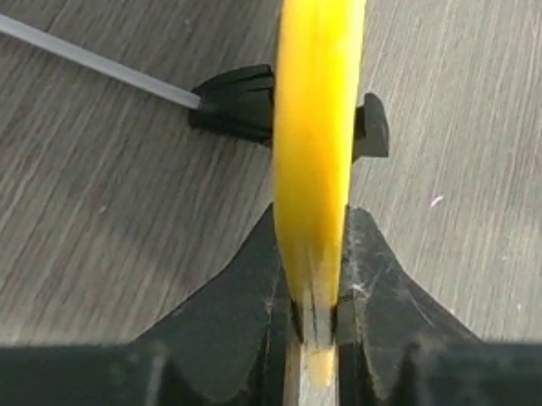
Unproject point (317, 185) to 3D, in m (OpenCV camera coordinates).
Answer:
(0.004, -0.001, 0.062)

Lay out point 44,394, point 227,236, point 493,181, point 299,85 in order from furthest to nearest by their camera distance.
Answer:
point 493,181, point 227,236, point 299,85, point 44,394

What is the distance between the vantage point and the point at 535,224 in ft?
1.277

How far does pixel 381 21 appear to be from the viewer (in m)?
0.339

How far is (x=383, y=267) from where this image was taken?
109mm

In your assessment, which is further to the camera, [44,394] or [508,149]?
[508,149]

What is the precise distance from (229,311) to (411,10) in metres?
0.287

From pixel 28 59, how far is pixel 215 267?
0.285 ft

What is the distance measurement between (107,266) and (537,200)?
243 mm

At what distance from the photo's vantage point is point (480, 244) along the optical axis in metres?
0.356

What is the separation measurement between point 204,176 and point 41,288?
66 millimetres

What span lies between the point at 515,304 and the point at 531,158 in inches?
3.17

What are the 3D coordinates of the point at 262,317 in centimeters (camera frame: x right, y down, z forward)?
(-0.1, 1.3, 9.6)

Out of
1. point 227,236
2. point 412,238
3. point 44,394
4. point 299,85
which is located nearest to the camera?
point 44,394

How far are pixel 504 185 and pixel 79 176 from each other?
0.221 metres

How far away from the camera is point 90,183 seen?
0.780 feet

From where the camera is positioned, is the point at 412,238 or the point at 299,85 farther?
the point at 412,238

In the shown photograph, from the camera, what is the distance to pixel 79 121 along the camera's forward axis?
0.238 metres

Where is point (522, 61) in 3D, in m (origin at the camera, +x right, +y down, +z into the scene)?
(0.135, -0.076, 0.409)

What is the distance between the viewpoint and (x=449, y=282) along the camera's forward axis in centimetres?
33.7

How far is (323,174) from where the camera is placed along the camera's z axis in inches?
2.42

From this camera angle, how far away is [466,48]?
1.238 feet
